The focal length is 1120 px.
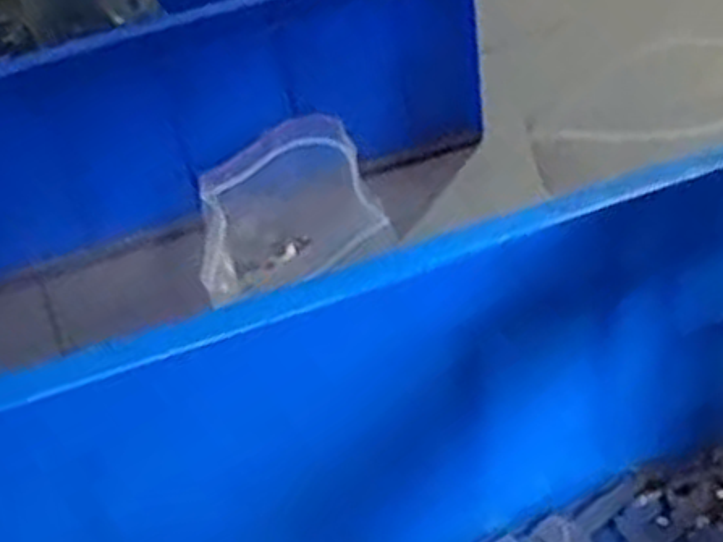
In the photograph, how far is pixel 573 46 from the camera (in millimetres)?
1891

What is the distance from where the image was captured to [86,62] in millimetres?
635

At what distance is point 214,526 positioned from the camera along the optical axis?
423 mm

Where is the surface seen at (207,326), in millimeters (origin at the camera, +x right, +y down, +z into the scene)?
(-50, 18, 372)

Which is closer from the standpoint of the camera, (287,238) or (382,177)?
(287,238)

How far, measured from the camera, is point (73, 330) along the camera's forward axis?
70.6cm

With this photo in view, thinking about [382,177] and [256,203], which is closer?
[256,203]

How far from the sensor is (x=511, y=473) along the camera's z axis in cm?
46.8

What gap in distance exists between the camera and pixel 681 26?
194.3cm

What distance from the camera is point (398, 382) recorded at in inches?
16.32

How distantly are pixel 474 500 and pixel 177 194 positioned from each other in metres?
0.322

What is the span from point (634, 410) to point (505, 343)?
0.282 feet

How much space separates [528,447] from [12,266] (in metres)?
0.379

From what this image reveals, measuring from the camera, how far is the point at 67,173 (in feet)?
2.219

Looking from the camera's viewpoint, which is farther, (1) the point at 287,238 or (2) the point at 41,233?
(2) the point at 41,233

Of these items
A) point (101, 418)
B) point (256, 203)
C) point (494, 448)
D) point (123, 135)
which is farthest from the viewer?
point (123, 135)

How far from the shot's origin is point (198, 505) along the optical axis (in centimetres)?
41.3

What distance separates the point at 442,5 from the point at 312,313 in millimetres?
356

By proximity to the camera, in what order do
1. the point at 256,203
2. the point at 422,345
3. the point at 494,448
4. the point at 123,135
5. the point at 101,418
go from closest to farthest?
the point at 101,418 → the point at 422,345 → the point at 494,448 → the point at 256,203 → the point at 123,135

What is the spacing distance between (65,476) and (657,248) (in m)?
0.231

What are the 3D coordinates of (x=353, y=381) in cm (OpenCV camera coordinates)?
(-0.3, 4.0, 40.5)

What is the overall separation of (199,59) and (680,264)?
333mm

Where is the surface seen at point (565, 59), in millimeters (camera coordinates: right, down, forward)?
(348, -361, 1911)
